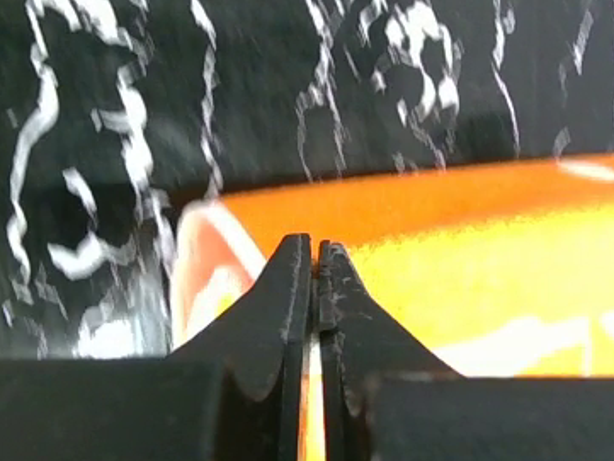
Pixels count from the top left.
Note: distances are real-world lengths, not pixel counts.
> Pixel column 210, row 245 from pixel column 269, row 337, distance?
Just about 4.5 in.
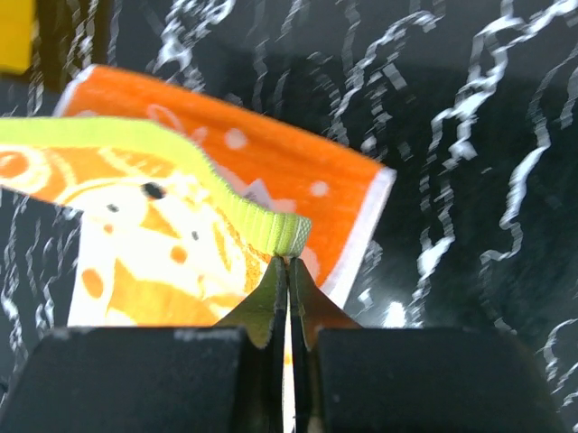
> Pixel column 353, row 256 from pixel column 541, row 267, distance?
Just about 4.4 in.
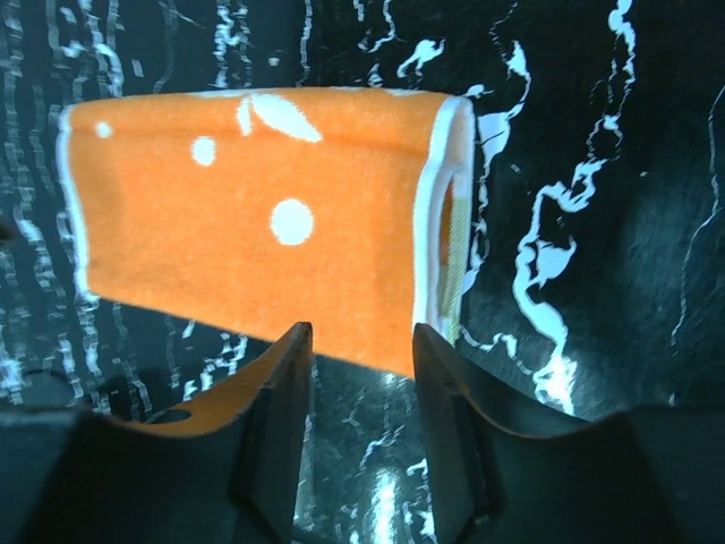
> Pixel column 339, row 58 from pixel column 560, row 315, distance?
Just about 6.3 in.
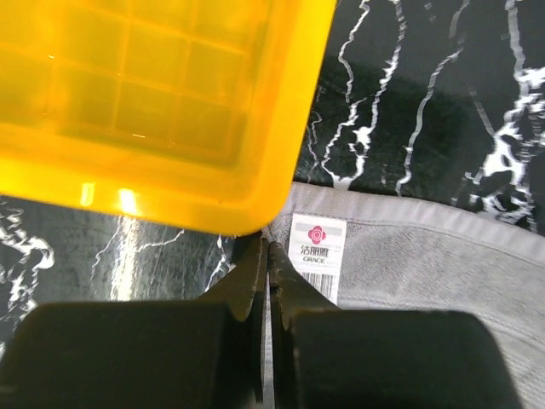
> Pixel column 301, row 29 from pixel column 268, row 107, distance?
Just about 1.1 in.
